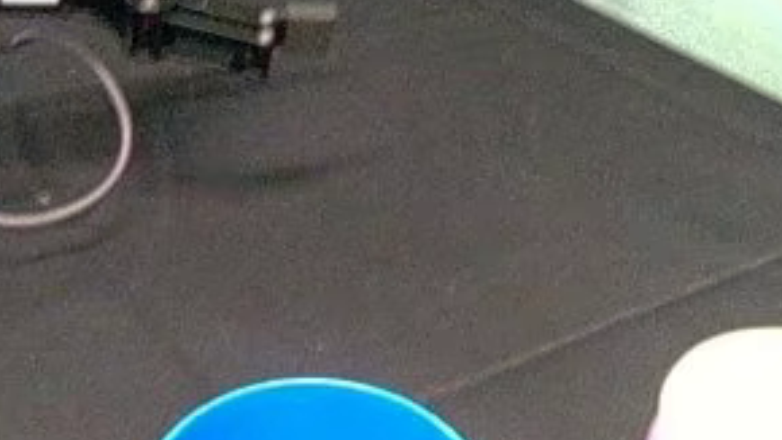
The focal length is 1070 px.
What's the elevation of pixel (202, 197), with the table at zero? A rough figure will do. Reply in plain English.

Its height is 0 centimetres.

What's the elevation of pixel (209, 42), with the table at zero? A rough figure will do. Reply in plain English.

Its height is 8 centimetres.

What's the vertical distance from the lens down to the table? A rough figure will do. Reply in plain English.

The camera is at 24 centimetres.

